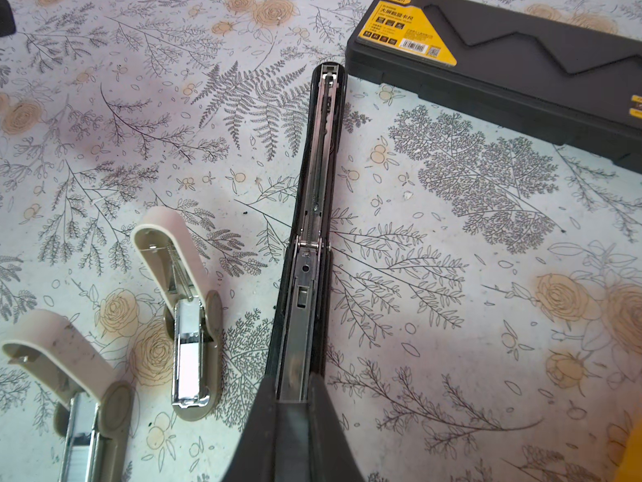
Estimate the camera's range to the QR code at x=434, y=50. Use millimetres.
222 mm.

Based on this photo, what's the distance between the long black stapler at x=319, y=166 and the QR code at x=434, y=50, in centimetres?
roughly 13.3 cm

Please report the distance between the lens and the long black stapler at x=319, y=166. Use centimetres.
Looks like 18.4 cm.

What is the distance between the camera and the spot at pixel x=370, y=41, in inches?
8.9 in from the camera.

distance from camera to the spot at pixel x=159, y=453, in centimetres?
Looks like 15.1 cm.

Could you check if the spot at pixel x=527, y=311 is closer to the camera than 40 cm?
yes

